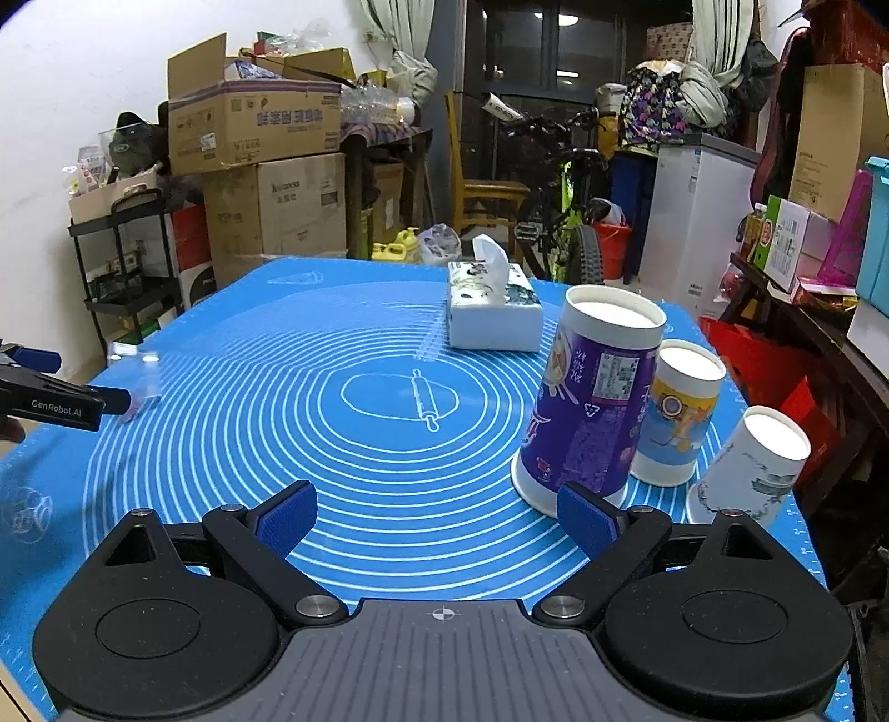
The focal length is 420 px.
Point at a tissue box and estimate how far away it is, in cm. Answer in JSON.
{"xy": [492, 309], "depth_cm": 37.3}
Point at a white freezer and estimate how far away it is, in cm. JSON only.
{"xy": [700, 222], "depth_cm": 111.1}
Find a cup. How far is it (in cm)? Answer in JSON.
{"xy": [139, 384], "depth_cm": 28.7}
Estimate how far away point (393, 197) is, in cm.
160.4
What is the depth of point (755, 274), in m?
0.823
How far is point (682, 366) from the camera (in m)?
0.224
